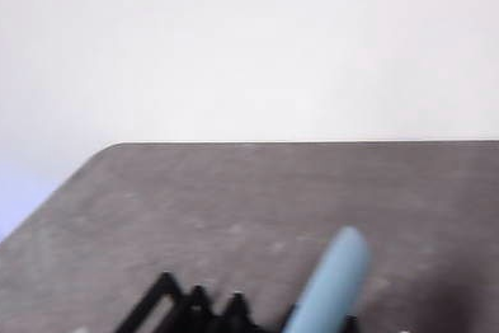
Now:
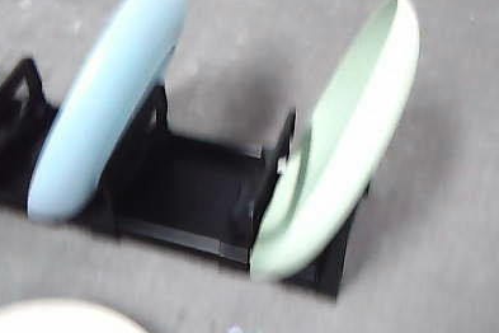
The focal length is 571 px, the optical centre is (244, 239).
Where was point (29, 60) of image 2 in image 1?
[239, 295]
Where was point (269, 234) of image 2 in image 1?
out of view
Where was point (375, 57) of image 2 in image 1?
out of view
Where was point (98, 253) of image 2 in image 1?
out of view
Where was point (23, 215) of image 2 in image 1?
out of view
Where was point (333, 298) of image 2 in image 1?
out of view
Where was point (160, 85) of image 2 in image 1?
[351, 320]
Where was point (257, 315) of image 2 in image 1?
out of view
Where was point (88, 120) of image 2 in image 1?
out of view
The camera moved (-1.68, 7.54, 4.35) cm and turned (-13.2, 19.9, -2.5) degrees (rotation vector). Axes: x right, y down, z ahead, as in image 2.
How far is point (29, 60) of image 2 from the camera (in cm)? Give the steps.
In image 1: (239, 295)
Lens distortion: small
Without the rotation = (239, 295) rotated by (13.2, -19.9, 2.5) degrees = (31, 156)
Shift in y = 156 - 60 = 96 px
Pixels from centre = 156 - 239 = -83 px
Depth = (focal length * move down - pixels from centre * move ahead) / shift = (571 * 7.54 - (-83) * 4.35) / 96 = (4305.34 - (-361.05)) / 96 = 4666.39 / 96 = 48.6 cm
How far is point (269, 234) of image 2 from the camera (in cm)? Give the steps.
In image 1: out of view, so can't triangulate
Estimated depth ≈ 39.1 cm
